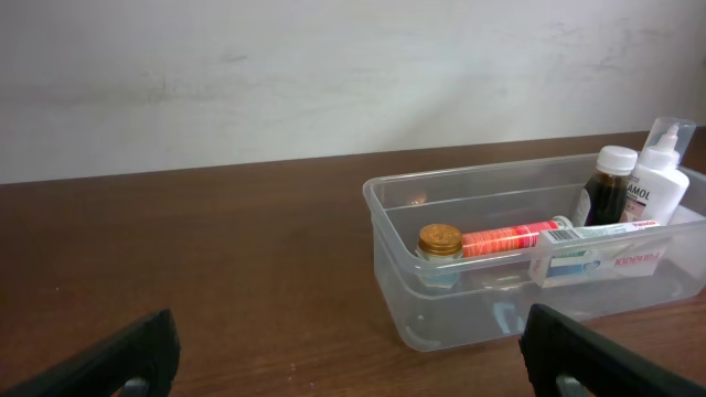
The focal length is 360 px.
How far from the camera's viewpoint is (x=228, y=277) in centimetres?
36.4

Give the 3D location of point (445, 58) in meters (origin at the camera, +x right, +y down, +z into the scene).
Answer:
(0.148, -0.230, 0.585)

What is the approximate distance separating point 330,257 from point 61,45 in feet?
1.526

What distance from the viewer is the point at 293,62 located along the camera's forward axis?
54.4cm

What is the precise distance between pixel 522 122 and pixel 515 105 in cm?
4.1

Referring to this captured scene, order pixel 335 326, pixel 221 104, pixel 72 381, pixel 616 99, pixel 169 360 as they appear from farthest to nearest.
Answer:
1. pixel 616 99
2. pixel 221 104
3. pixel 335 326
4. pixel 169 360
5. pixel 72 381

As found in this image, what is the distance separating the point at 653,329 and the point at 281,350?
312 millimetres

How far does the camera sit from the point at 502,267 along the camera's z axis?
0.237m

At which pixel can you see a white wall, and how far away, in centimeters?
(331, 76), 56.5 centimeters

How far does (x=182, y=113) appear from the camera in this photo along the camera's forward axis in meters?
0.549

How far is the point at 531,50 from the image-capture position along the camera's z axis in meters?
0.604

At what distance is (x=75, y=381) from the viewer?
0.062 m

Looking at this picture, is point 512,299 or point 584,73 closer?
point 512,299

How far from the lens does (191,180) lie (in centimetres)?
55.9

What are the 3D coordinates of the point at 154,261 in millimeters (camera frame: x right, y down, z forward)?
(-217, 68, 387)

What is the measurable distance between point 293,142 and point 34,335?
407 mm

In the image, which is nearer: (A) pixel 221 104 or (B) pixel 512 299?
(B) pixel 512 299

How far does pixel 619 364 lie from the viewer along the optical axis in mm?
63
